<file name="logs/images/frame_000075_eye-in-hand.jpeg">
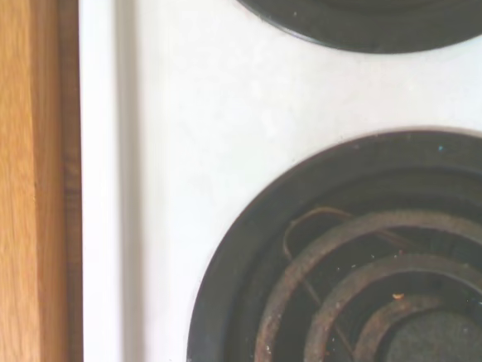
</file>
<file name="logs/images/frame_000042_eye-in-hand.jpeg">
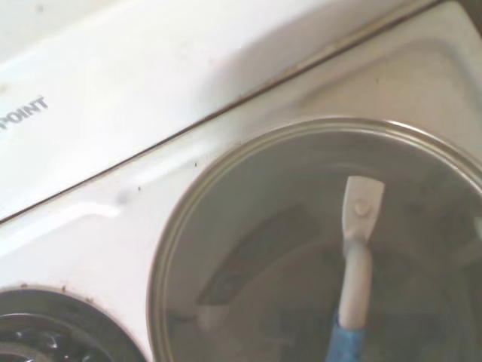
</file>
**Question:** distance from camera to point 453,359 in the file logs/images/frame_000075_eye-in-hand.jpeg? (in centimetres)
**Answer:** 20.0 cm

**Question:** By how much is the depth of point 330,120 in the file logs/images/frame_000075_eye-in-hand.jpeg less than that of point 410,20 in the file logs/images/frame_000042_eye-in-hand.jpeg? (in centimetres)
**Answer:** 6.3 cm

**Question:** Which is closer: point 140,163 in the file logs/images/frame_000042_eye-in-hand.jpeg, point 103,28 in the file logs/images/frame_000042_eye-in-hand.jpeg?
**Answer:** Point 103,28 in the file logs/images/frame_000042_eye-in-hand.jpeg

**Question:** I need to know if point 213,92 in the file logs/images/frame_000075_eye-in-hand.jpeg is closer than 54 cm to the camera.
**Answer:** Yep

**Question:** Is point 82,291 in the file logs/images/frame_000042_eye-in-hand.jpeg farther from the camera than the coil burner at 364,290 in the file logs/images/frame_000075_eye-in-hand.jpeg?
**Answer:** Yep

